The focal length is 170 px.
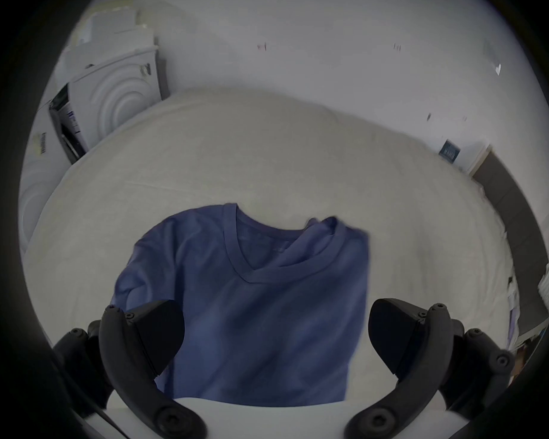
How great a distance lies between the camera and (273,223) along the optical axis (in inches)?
9.75

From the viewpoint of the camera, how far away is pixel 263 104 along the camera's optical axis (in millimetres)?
544

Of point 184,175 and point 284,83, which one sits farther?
point 284,83

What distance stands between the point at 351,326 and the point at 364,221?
0.176m

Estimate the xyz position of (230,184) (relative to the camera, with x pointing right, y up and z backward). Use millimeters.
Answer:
(-77, 60, -283)

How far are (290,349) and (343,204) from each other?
24.1 cm

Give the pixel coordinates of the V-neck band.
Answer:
(237, 259)

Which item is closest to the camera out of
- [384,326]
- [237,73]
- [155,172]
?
[384,326]

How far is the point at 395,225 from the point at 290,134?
13.32 inches

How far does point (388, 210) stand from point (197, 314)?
1.205 feet

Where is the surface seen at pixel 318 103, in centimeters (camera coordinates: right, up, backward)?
(21.8, 58.0, -70.1)

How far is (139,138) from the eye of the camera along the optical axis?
1.175 feet

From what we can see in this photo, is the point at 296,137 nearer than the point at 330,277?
No

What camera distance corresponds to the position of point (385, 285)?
0.675 ft

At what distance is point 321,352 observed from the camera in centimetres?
13.7

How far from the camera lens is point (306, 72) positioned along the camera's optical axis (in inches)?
24.24

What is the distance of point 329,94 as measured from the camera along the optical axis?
682 mm

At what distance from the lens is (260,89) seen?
72.2 centimetres
